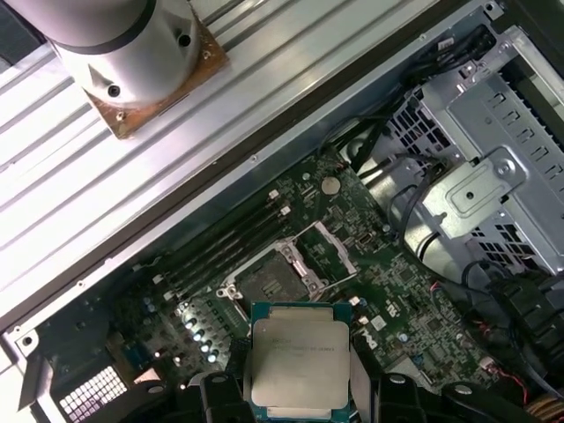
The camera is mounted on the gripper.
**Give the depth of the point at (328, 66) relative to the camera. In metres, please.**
0.406 m.

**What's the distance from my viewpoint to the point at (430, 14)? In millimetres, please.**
229 mm.

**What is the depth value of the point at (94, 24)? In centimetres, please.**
28.1 cm.

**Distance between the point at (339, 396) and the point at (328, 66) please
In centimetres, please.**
36.0 cm.

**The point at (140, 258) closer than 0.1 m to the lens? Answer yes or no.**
No.

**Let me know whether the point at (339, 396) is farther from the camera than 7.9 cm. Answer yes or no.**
Yes.

